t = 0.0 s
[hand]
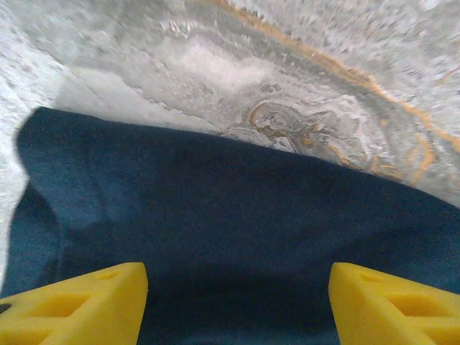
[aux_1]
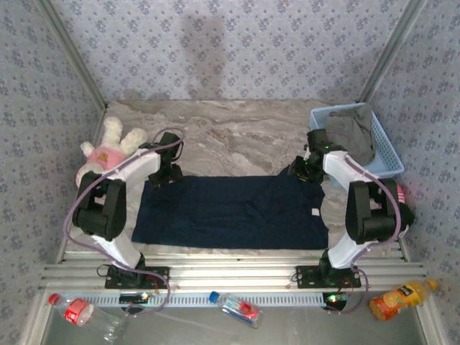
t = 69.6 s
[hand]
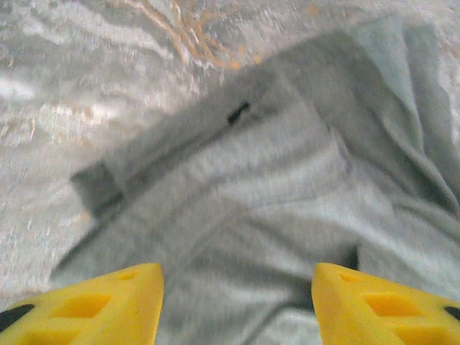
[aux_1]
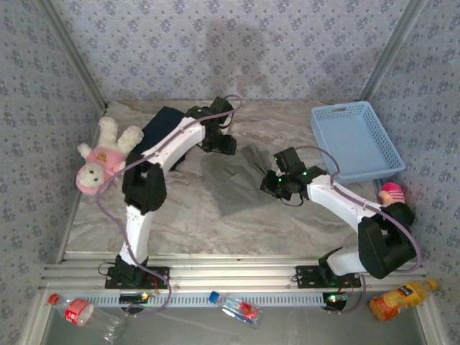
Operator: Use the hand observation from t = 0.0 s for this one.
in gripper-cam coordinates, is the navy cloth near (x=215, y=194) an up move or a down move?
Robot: Up
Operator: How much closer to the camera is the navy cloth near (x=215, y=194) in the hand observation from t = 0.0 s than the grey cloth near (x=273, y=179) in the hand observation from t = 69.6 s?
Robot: 5.0 centimetres
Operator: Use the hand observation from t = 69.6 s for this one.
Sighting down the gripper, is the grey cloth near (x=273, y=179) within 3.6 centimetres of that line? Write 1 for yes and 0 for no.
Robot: 1
